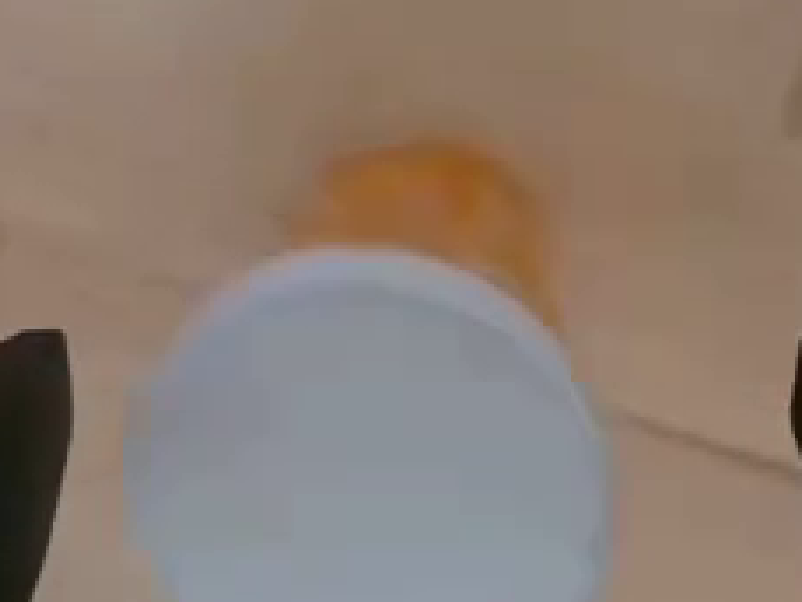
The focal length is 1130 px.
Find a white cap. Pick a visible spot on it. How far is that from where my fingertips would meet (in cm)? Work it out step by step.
Where the fingertips would meet: at (445, 373), depth ≈ 10.9 cm
White cap: at (365, 439), depth ≈ 9.9 cm
Ahead = object depth - fingertip depth = 9.9 - 10.9 = -1.0 cm
Right of the fingertips ≈ -0.8 cm
Down from the fingertips ≈ 0.4 cm
Distance = √(ahead² + right² + down²) = √((-1.0)² + (-0.8)² + 0.4²) = 1.3 cm
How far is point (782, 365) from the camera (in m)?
0.160
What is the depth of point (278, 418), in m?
0.100
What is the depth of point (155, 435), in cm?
10.3
